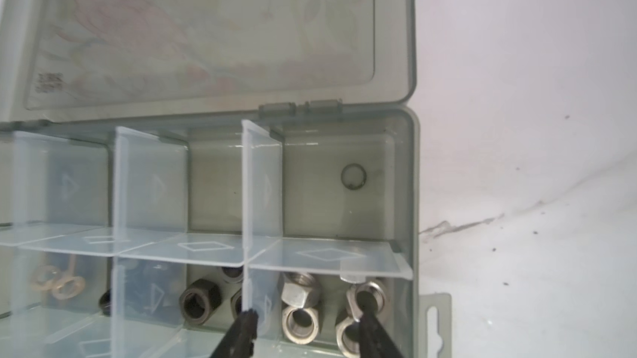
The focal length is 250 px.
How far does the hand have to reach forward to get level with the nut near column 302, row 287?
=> 1.6 in
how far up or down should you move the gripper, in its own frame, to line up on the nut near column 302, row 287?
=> down: 1.0 in
